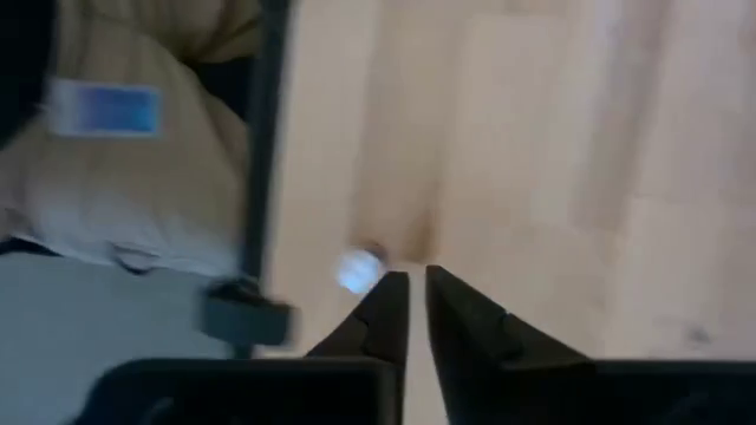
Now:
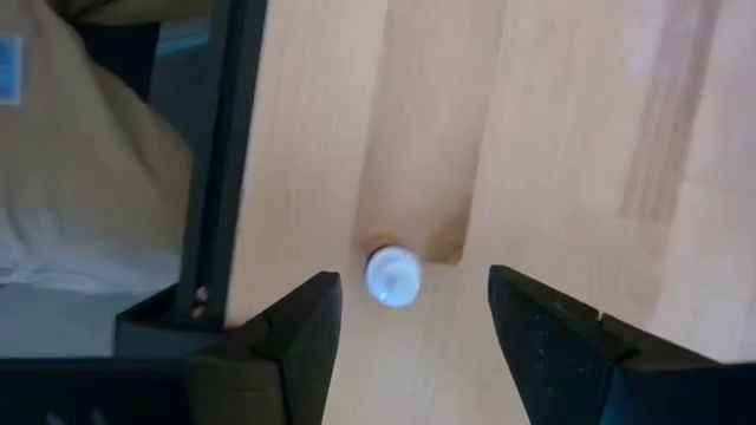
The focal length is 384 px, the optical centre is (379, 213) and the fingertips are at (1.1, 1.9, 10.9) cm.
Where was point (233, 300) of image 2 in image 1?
[272, 285]
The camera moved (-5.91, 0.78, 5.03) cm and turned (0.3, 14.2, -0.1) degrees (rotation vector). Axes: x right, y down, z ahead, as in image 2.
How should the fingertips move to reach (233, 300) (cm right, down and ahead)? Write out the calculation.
Match in image 1: (272, 285)
Lens distortion: small
Without the rotation = (272, 285) rotated by (-0.3, -14.2, 0.1) degrees = (159, 295)
Parallax in x = 159 - 233 = -74 px
Pixels from centre = 159 - 379 = -220 px
Depth = (focal length · move right - pixels from centre · move ahead) / parallax = (384 · (-5.91) - (-220) · 5.03) / (-74) = (-2269.44 - (-1106.6)) / (-74) = -1162.84 / (-74) = 15.7 cm
Right of the camera = (x - centre x) · depth / focal length = (233 - 379) · 15.7 / 384 = -6.0 cm
Down from the camera = (y - centre y) · depth / focal length = (300 - 213) · 15.7 / 384 = 3.6 cm
Offset = (right, down, depth) - fingertips = (-6.0, 3.6, 15.7) - (1.1, 1.9, 10.9) = (-7.1, 1.7, 4.8) cm
Would the fingertips close on that exact spot? no
